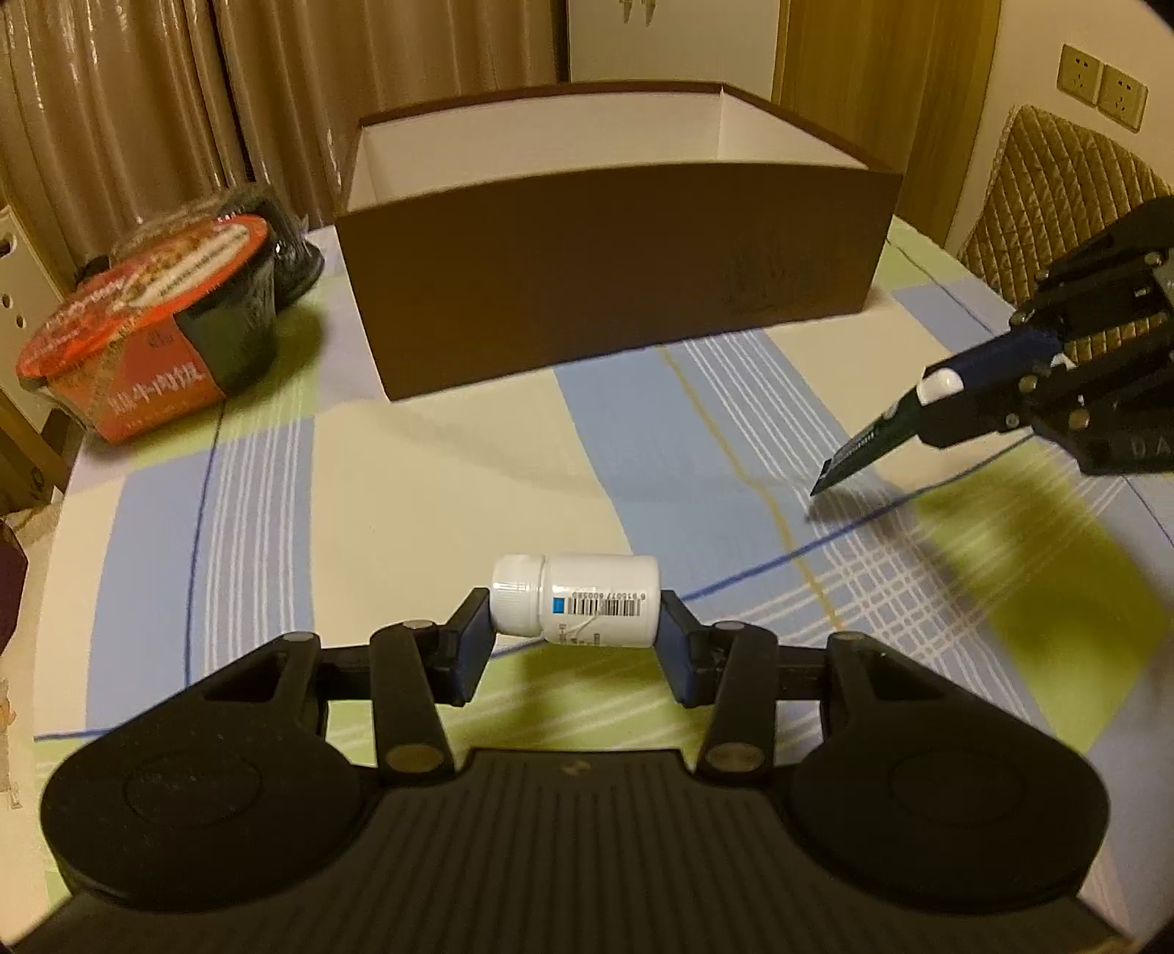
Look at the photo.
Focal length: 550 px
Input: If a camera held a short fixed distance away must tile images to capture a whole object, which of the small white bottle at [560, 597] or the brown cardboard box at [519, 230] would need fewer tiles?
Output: the small white bottle
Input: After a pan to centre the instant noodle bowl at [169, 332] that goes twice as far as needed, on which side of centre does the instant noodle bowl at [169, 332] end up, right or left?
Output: right
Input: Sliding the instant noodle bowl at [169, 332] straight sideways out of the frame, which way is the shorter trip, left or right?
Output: left
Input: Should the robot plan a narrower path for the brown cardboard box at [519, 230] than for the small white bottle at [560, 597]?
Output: no
